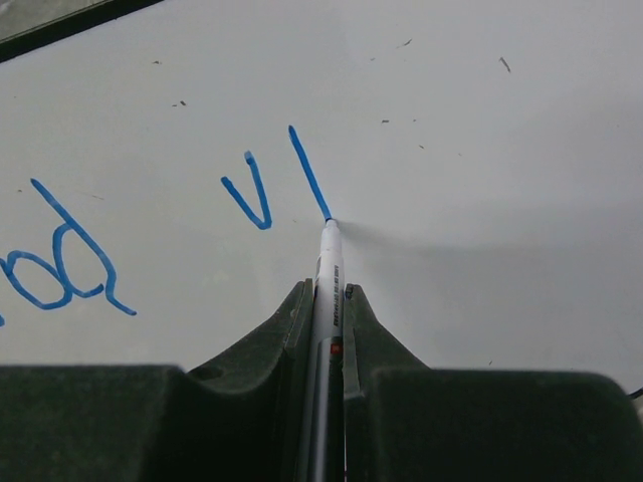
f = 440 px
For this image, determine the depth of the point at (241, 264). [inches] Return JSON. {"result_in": 8}
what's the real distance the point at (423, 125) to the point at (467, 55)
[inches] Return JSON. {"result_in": 1}
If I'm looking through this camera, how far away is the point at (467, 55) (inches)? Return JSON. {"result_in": 6}
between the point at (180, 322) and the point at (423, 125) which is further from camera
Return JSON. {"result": "point at (180, 322)"}
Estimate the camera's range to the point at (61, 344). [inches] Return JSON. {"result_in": 9}
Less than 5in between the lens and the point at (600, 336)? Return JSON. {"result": false}
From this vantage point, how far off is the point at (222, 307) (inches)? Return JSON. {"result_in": 8}
